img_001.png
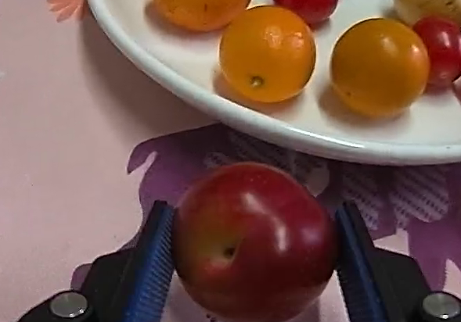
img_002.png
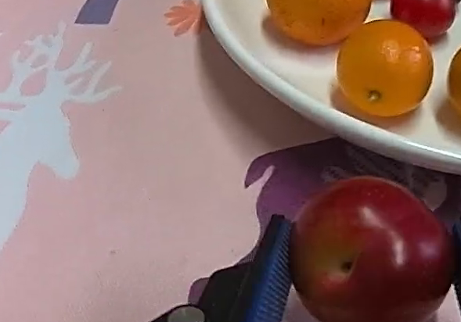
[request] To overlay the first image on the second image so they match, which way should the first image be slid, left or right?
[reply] right
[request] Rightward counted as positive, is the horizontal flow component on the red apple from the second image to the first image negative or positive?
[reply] negative
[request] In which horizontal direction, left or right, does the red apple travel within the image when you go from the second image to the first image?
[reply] left
